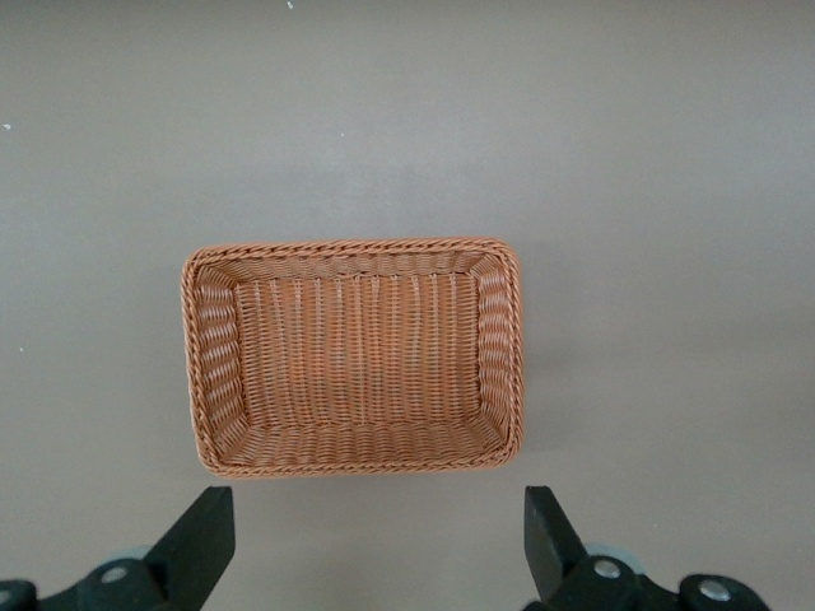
- camera range to the brown basket (inches): 22
- the brown basket real width (inches): 9
- longest extent of the brown basket (inches): 13
